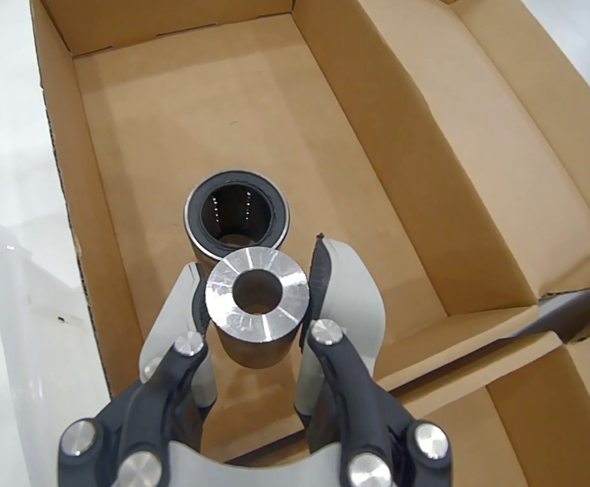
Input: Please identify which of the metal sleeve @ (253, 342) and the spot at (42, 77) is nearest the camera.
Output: The metal sleeve @ (253, 342) is the nearer one.
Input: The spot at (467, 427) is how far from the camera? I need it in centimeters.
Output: Close to 19.7 cm.
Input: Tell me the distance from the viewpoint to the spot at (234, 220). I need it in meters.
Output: Around 0.179 m.
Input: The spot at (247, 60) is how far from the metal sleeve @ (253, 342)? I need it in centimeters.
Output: It comes to 25.5 cm.
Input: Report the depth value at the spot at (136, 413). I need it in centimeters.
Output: Around 6.4 cm.
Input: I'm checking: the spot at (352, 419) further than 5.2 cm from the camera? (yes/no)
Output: yes
